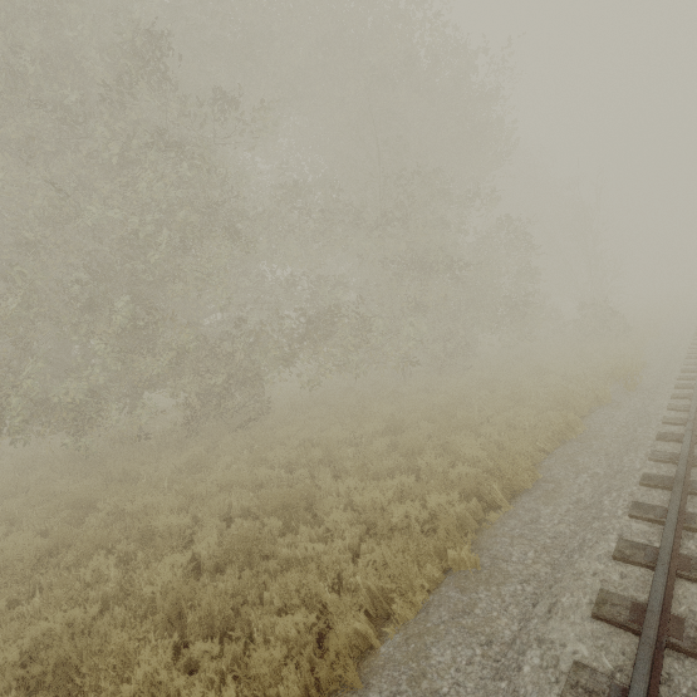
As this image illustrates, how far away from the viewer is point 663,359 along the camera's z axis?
14.0m

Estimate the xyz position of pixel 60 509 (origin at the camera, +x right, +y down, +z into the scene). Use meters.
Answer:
(-6.18, 3.44, 8.87)

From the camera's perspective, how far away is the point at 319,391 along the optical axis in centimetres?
1770

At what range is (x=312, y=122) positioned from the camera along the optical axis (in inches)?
727

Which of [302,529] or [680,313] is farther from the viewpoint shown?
[680,313]

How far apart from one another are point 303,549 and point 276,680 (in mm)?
2013

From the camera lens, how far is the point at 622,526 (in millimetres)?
5071

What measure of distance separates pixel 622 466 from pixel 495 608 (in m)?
3.92

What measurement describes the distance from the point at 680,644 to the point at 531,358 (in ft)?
54.2

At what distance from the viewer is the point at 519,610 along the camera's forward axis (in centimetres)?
421

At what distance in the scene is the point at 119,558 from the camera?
22.5ft

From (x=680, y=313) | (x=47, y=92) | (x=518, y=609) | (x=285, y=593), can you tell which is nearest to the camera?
(x=518, y=609)

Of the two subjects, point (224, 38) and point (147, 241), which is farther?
point (224, 38)

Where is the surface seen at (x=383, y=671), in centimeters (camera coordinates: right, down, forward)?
(33, 298, 380)

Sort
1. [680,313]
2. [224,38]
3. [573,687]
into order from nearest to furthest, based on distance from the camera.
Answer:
[573,687]
[224,38]
[680,313]

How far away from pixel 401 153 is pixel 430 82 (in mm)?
6449

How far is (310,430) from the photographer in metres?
11.7

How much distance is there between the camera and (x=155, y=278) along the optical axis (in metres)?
11.7

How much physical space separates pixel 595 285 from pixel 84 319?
2769cm

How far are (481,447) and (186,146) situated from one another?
1015cm

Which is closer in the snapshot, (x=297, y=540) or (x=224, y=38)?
(x=297, y=540)

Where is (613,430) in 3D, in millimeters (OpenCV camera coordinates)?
(5651, 1728, 8497)
